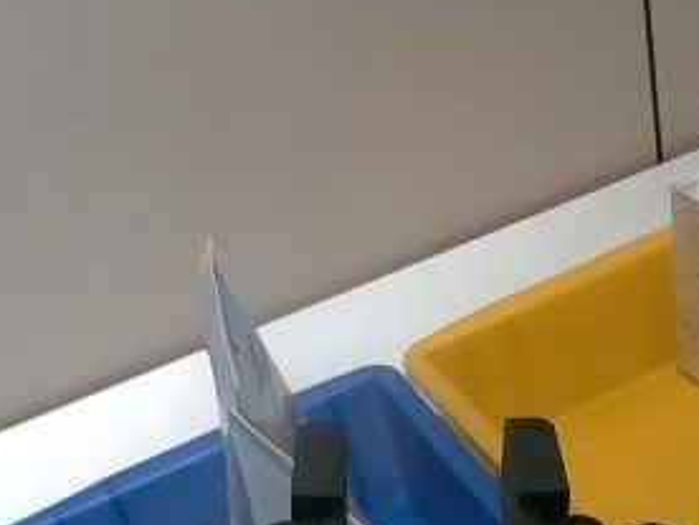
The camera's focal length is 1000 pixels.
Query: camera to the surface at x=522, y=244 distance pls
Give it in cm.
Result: 63.3 centimetres
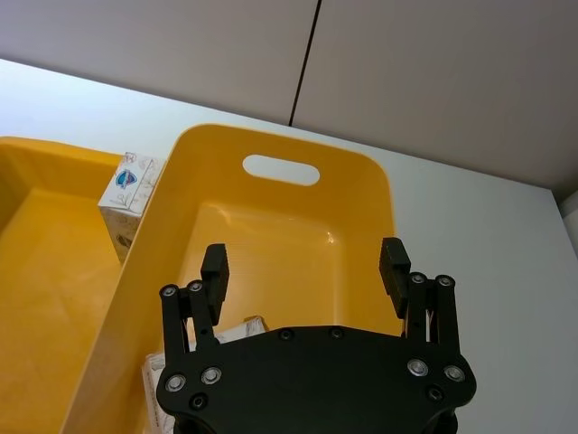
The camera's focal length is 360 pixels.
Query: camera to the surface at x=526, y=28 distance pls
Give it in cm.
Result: 35.9 centimetres
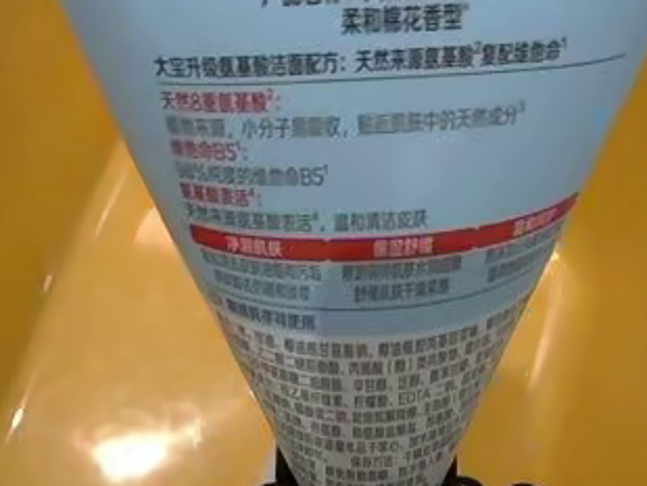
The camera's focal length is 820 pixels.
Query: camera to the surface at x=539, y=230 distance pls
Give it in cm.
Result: 9.4 centimetres
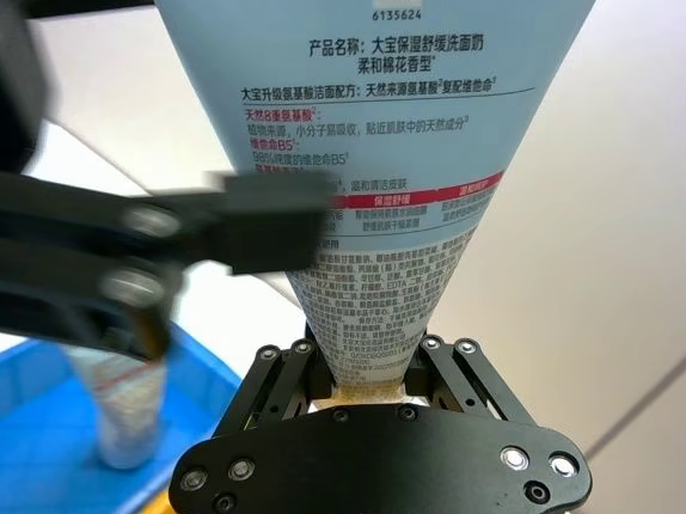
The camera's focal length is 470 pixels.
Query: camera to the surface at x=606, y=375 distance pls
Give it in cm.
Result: 41.2 centimetres
